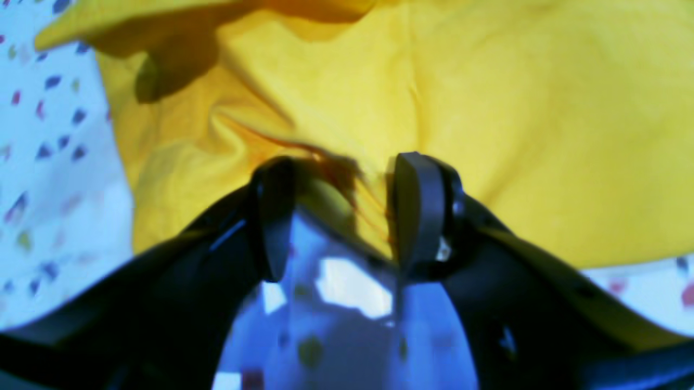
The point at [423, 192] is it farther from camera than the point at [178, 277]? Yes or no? Yes
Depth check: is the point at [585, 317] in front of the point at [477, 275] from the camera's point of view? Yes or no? Yes
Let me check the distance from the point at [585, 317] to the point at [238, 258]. Roughly 0.079 meters
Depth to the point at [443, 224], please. Roughly 0.083 meters
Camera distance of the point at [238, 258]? Roughly 0.083 meters
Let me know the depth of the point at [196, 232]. Roughly 0.075 meters
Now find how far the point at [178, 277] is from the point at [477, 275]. Roughly 0.072 meters
